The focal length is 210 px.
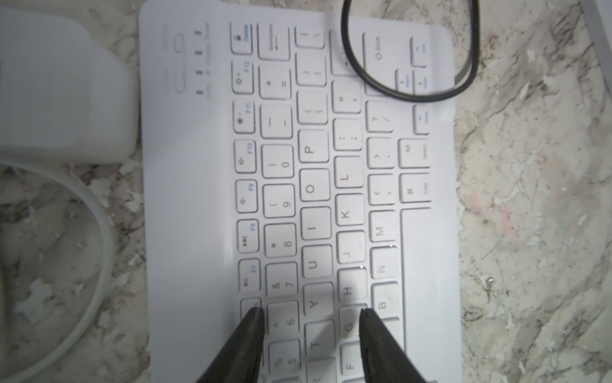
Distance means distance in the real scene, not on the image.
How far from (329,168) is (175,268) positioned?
0.265ft

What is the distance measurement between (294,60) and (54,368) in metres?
0.161

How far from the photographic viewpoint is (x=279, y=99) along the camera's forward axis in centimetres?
10.1

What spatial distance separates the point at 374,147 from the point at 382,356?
0.082 m

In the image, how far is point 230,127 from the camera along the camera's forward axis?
0.320 ft

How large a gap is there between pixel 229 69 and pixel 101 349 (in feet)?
0.414

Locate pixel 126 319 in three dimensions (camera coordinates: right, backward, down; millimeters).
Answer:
(-79, -93, 50)

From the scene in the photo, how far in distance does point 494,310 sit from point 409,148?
0.340 feet

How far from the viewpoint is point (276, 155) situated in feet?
0.330

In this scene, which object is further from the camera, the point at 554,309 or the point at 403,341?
the point at 554,309

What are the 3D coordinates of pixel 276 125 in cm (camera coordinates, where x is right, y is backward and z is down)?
(-1.5, -10.1, -3.0)

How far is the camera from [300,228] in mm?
102

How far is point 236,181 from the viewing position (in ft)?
0.320

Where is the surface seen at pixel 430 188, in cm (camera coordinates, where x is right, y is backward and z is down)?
(6.5, -11.5, -0.3)

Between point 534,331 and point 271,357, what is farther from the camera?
point 534,331

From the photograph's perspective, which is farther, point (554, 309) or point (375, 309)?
point (554, 309)

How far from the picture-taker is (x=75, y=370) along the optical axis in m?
0.090

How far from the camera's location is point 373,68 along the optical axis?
11.2 centimetres

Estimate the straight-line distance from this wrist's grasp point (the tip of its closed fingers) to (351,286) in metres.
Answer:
0.025

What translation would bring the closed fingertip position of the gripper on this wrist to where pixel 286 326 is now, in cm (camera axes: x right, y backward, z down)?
(-1.1, -0.5, 0.7)

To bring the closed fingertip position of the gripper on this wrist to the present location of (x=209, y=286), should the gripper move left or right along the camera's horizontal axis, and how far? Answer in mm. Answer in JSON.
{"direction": "left", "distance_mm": 44}

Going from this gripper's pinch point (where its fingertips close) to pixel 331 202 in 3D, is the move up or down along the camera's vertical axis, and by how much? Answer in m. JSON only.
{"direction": "up", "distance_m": 0.047}

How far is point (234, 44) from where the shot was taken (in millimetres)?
98

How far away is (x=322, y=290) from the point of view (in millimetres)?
104

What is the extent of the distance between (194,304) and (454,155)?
149 millimetres
